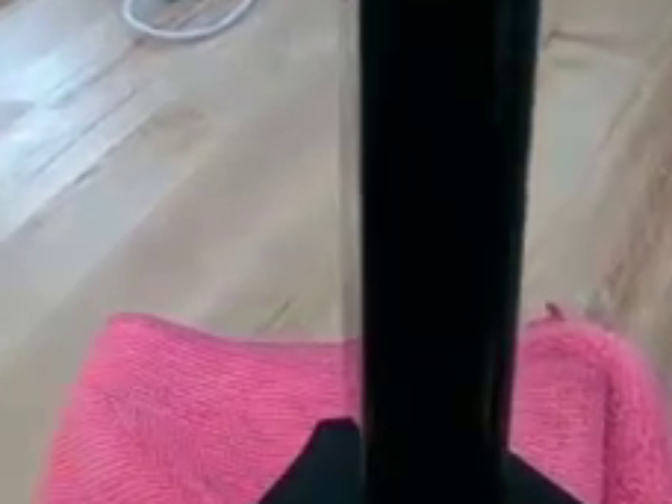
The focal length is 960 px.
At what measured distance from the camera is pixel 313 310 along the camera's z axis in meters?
0.313

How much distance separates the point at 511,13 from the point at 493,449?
1.22 inches

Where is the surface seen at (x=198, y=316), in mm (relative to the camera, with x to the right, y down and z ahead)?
(-46, 22, 318)

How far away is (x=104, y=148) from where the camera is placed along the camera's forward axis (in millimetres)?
419

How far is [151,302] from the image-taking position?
328mm

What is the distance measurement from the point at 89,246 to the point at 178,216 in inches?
1.40

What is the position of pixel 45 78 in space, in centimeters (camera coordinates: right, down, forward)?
(-14.7, -8.7, 48.6)

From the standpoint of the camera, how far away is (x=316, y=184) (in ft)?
1.232

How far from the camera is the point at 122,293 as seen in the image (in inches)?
13.14

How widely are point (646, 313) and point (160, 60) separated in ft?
0.953

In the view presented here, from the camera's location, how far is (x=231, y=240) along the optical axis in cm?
35.3

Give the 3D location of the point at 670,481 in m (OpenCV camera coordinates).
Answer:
(0.078, 0.054, 0.220)

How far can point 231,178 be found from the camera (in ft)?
1.272

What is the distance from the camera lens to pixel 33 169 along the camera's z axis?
41.2 centimetres

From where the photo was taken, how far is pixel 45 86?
47.9 cm
